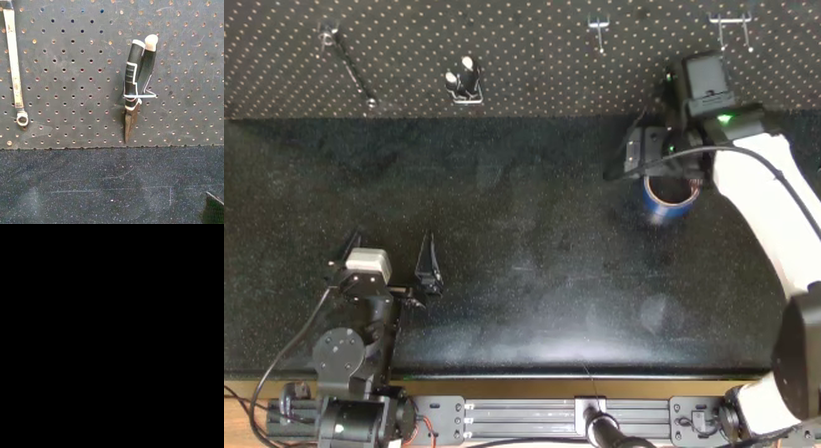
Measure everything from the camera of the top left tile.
Is the gripper's aim off the wrench @ x=14, y=63 by no more than 2 inches?
No.
If we only count the gripper's forward direction, how far is the wrench @ x=14, y=63 from the fingertips? Measure in inches.
Approximately 9.3 inches.
